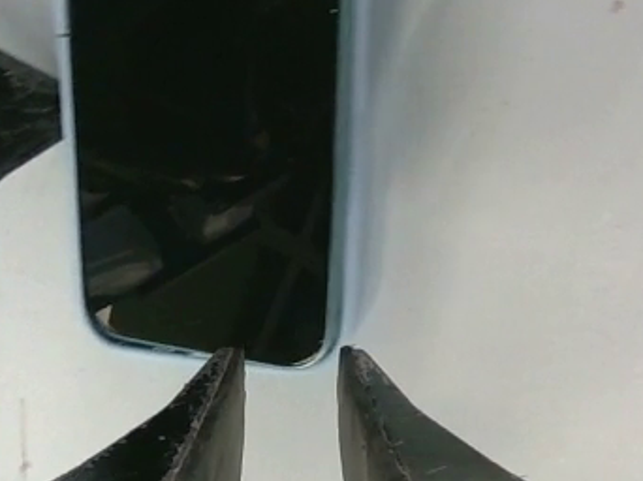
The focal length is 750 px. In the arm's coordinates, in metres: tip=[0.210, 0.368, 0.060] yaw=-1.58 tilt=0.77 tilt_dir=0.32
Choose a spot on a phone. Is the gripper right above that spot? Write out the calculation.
Phone: pixel (202, 32)
Spot straight below the gripper: (334, 315)
Offset right in the picture ≈ -0.031 m
Offset up in the picture ≈ 0.069 m
Picture right, in the arm's axes = (cos(yaw), sin(yaw)) = (cos(-1.58), sin(-1.58)) = (-0.009, -1.000)
Picture up, in the arm's axes = (-sin(yaw), cos(yaw)) = (1.000, -0.009)
Move = offset right × picture right + offset up × picture up = -0.031 × (-0.009, -1.000) + 0.069 × (1.000, -0.009) = (0.069, 0.030) m
Target = tip + move = (0.210, 0.368) + (0.069, 0.030) = (0.279, 0.398) m
Distance to move = √(0.069² + 0.030²) = 0.075 m
Lined up (within 0.02 m)? 0.075 ≥ 0.02, so no
